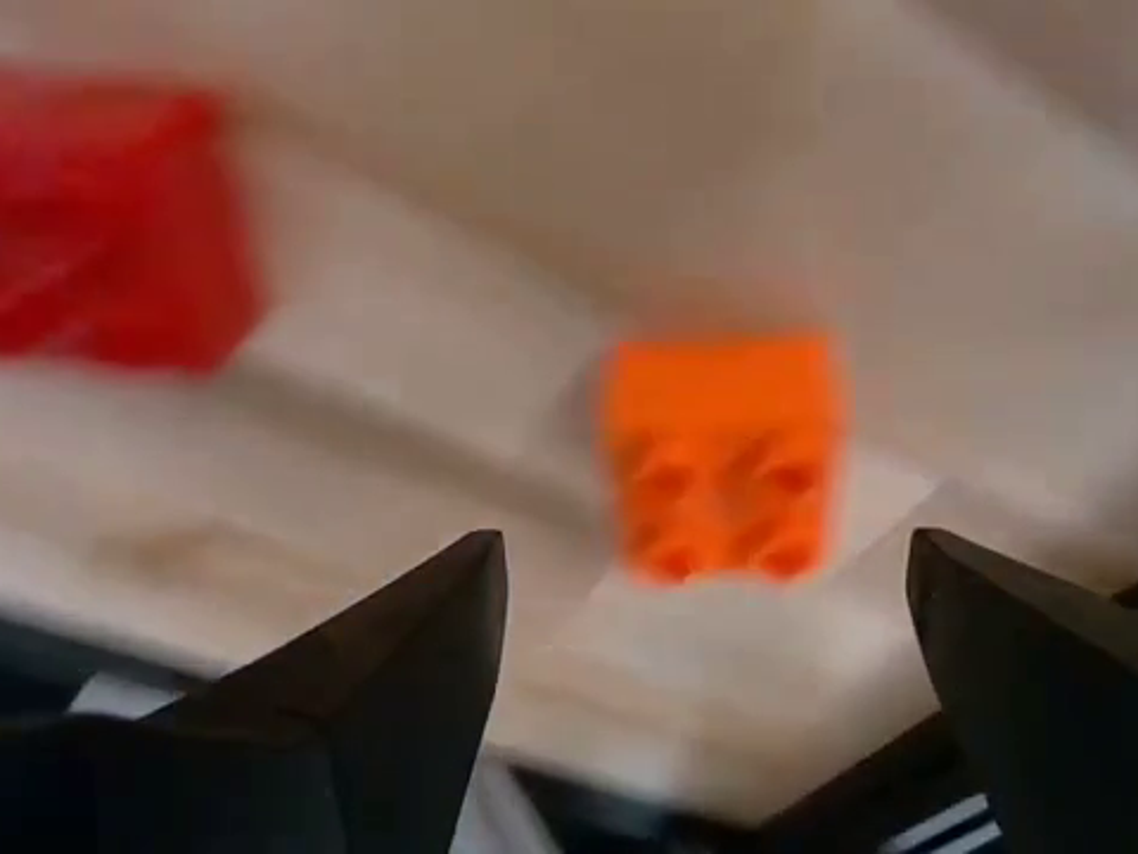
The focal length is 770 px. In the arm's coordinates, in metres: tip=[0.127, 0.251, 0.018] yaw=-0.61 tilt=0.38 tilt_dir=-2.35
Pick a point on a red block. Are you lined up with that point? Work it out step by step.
Red block: at (72, 219)
Where the gripper would land: (717, 512)
Offset right in the image: about -0.078 m
Offset up in the image: about 0.047 m
Image right, in the arm's axes = (cos(yaw), sin(yaw)) = (cos(-0.61), sin(-0.61)) = (0.820, -0.573)
Image up, in the arm's axes = (-sin(yaw), cos(yaw)) = (0.573, 0.820)
Move = offset right * image right + offset up * image up = -0.078 * (0.820, -0.573) + 0.047 * (0.573, 0.820) = (-0.037, 0.083) m
Target = tip + move = (0.127, 0.251) + (-0.037, 0.083) = (0.090, 0.334) m
Distance to move = sqrt((-0.037)^2 + 0.083^2) = 0.091 m
Lined up (within 0.02 m)? 0.091 >= 0.02, so no
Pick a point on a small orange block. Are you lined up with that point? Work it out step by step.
Small orange block: at (721, 451)
Where the gripper would land: (717, 512)
Offset right in the image: about 0.000 m
Offset up in the image: about 0.011 m
Image right, in the arm's axes = (cos(yaw), sin(yaw)) = (cos(-0.61), sin(-0.61)) = (0.820, -0.573)
Image up, in the arm's axes = (-sin(yaw), cos(yaw)) = (0.573, 0.820)
Move = offset right * image right + offset up * image up = 0.000 * (0.820, -0.573) + 0.011 * (0.573, 0.820) = (0.006, 0.009) m
Target = tip + move = (0.127, 0.251) + (0.006, 0.009) = (0.133, 0.260) m
Distance to move = sqrt(0.006^2 + 0.009^2) = 0.011 m
Lined up (within 0.02 m)? 0.011 < 0.02, so yes
